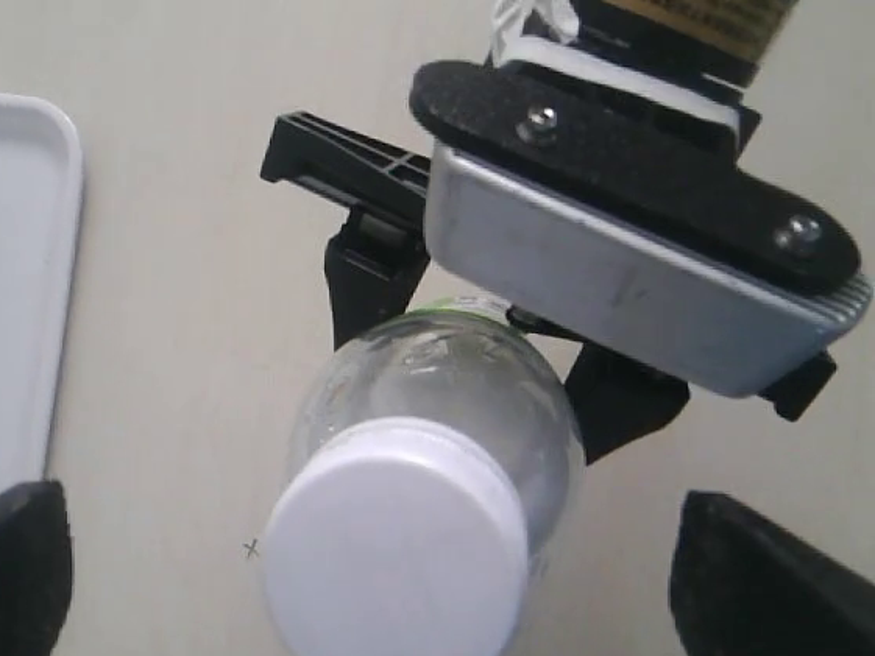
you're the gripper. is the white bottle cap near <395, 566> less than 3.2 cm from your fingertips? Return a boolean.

True

